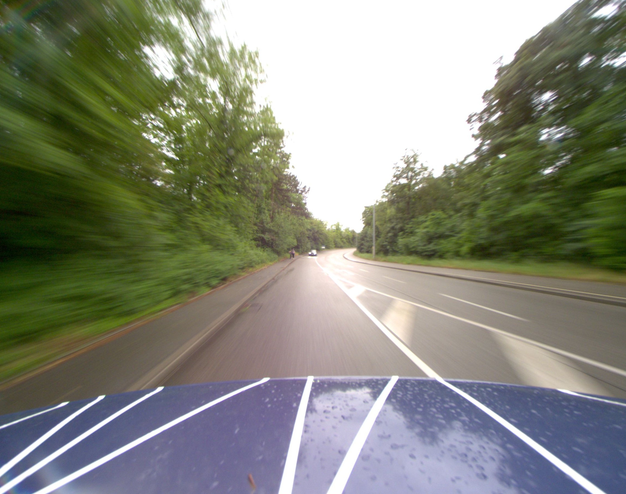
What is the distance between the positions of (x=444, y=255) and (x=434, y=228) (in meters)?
3.18

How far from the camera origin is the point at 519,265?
14.5 meters

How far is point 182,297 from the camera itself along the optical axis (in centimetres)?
699

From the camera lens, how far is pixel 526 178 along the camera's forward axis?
48.5 feet

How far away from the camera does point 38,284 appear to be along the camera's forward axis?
12.8 feet

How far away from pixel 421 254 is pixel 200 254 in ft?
76.6

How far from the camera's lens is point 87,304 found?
3.98 meters

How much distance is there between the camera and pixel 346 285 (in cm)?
1142

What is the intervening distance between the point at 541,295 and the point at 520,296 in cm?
58

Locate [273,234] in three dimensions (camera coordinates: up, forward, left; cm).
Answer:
(146, 2866, 454)

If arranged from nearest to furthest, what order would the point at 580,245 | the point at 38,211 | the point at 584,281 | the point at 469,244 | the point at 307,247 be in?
the point at 38,211, the point at 584,281, the point at 580,245, the point at 469,244, the point at 307,247

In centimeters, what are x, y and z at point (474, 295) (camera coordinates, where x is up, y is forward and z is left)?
(-167, 862, -555)

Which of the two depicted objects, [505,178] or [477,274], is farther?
[505,178]

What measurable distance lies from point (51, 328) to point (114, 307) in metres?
0.88

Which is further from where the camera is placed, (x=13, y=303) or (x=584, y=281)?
(x=584, y=281)

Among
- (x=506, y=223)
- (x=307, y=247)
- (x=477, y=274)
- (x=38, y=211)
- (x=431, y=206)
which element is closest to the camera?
(x=38, y=211)

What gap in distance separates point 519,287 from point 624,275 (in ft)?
13.0

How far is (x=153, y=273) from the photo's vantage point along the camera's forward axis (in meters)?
5.85

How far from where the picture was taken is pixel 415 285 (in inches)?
436

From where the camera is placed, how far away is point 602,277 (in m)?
9.18

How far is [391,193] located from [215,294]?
1705 inches

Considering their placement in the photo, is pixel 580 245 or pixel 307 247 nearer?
pixel 580 245

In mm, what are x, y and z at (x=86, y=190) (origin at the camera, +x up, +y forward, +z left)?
(874, 3837, 3483)
